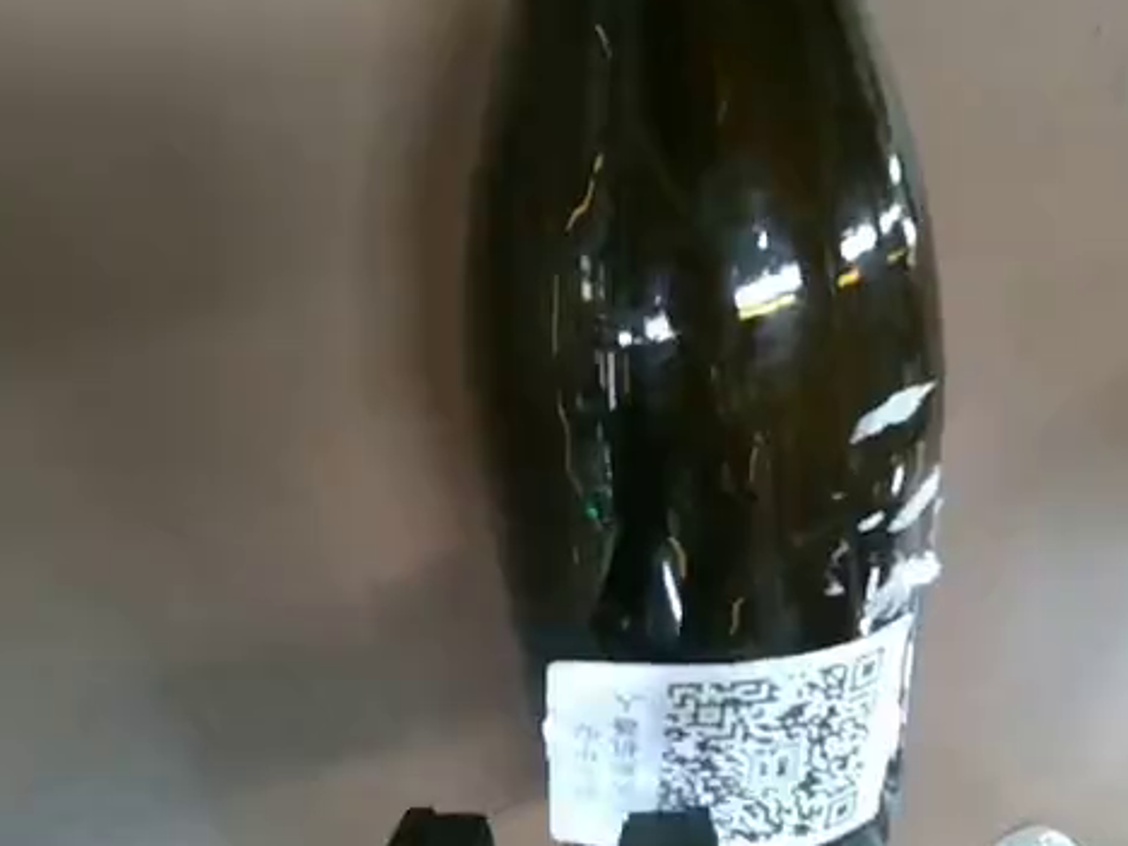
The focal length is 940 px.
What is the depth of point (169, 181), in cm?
14.9
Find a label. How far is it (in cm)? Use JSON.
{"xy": [753, 738], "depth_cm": 16.5}
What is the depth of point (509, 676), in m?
0.235
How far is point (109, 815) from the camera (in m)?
0.193
